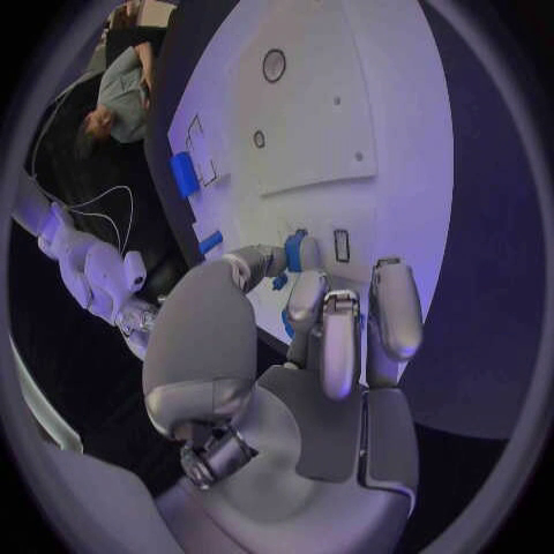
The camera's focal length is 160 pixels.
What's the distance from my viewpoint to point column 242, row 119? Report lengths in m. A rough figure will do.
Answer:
Approx. 0.11 meters.
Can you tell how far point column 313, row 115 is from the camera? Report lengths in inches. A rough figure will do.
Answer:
Approx. 3 inches.
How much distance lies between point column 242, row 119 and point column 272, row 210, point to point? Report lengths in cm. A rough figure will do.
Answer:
Approx. 8 centimeters.
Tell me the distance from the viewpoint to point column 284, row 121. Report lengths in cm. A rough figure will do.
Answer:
Approx. 10 centimeters.
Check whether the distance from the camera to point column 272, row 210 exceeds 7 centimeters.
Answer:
Yes.
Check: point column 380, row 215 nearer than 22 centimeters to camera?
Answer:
Yes.
